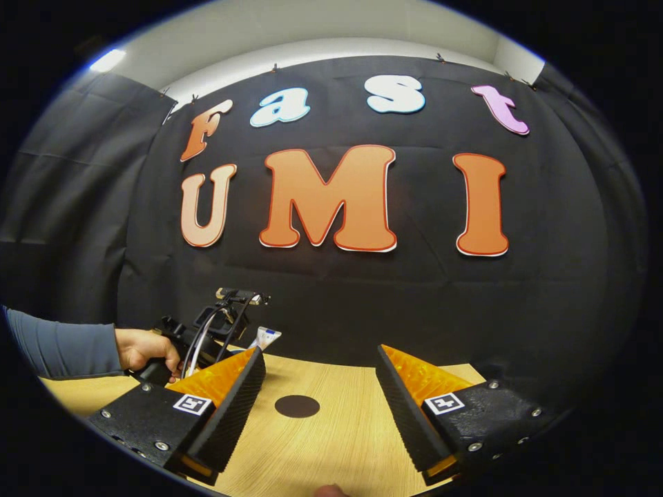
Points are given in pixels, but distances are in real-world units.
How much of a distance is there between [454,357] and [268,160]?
0.807m

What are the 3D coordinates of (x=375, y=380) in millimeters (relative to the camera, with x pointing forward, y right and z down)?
(441, 111, 359)

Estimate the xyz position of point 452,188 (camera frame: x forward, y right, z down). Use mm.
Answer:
(457, 289, -162)

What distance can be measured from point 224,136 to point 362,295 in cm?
75.6

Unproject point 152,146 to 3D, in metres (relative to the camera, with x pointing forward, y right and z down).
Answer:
(0.709, -0.861, -0.584)

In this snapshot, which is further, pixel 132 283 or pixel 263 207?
pixel 132 283

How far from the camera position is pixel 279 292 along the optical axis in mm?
562

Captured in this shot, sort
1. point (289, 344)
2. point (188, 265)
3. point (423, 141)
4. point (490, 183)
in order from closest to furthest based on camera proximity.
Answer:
point (490, 183) → point (423, 141) → point (289, 344) → point (188, 265)

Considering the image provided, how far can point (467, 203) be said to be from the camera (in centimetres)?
44.6

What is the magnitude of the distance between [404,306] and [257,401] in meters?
0.404

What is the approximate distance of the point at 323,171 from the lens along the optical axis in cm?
53.5

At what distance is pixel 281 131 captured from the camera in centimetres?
58.2

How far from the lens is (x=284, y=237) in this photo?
0.553m

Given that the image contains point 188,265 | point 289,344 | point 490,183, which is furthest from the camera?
point 188,265

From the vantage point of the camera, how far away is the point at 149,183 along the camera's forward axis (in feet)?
2.302

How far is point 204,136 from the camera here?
677mm

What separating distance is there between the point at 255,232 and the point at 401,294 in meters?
0.417

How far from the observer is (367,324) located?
0.510m

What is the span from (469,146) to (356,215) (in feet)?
1.259

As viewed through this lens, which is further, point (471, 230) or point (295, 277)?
point (295, 277)

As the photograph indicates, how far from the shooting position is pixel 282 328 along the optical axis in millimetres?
562

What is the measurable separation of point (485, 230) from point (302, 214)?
17.84 inches

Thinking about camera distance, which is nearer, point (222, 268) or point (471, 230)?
point (471, 230)
